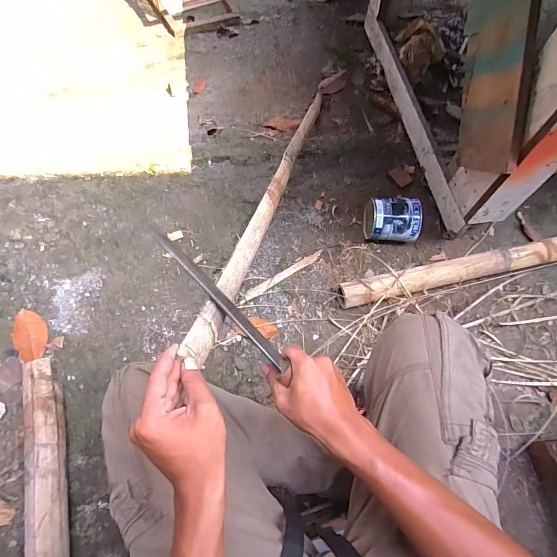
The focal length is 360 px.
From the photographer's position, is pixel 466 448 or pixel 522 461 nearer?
pixel 466 448

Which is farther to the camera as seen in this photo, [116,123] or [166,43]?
[166,43]

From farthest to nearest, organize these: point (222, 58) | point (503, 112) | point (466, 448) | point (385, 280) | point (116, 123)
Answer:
1. point (222, 58)
2. point (116, 123)
3. point (385, 280)
4. point (503, 112)
5. point (466, 448)

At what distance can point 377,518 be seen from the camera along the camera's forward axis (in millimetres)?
425

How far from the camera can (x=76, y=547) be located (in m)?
0.650

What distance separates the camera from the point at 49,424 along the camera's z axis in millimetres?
690

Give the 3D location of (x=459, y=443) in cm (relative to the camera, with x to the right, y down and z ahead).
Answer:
(20.5, 18.8, 41.0)

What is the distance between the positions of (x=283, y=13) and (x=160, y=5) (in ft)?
1.534

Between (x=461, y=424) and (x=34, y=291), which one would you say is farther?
(x=34, y=291)

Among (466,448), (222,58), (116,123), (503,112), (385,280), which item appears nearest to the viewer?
(466,448)

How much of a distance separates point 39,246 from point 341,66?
113.1cm

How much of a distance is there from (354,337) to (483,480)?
0.468 metres

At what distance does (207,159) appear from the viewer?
1.063 m

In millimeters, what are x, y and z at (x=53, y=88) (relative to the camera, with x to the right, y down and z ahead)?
(-737, -623, 1185)

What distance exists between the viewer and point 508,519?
723 mm

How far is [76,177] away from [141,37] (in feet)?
2.197

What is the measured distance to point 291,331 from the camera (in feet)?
2.862

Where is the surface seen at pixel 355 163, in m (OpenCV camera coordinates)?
(0.230, -0.344, 1.086)

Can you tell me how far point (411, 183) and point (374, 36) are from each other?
0.610 m

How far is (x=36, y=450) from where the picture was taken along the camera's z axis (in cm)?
66.8

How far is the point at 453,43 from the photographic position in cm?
132.6

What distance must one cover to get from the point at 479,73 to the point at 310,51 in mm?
758

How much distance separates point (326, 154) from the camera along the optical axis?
110.2cm
